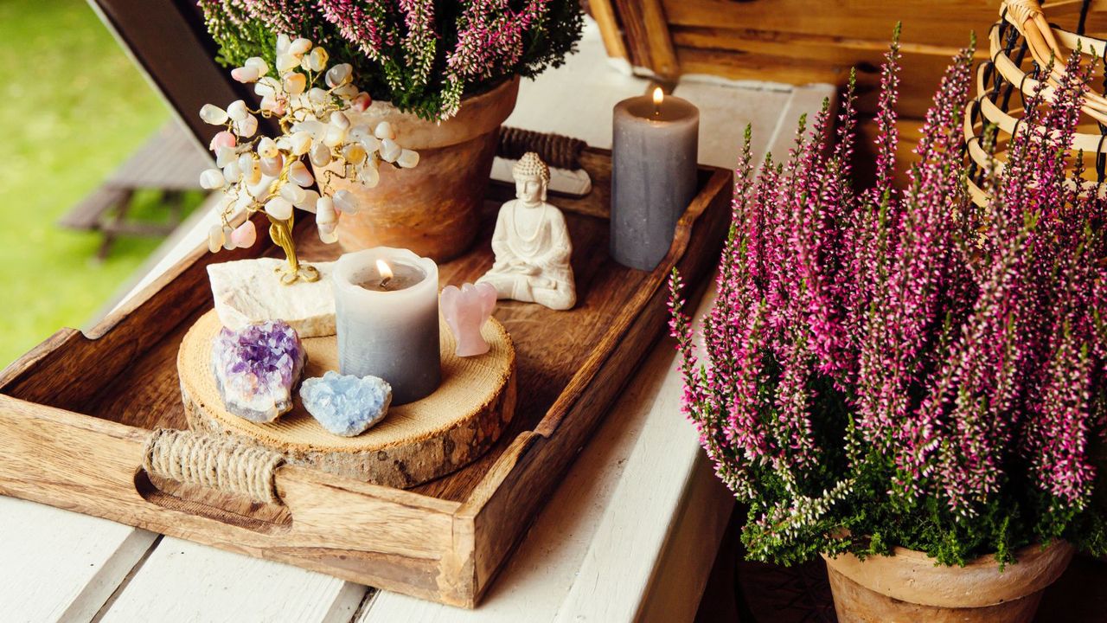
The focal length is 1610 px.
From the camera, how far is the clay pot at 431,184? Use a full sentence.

Along the camera's viewing axis, the clay pot at 431,184 is 1064 millimetres out.

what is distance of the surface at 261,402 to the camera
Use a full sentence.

From the lens, the surface at 261,402 is about 896 millimetres away.

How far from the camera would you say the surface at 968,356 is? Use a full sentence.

Measured from the camera, the surface at 968,356 is 782 millimetres away.

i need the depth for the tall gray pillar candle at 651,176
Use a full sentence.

The camera is separated from the tall gray pillar candle at 651,176 by 1075 millimetres.

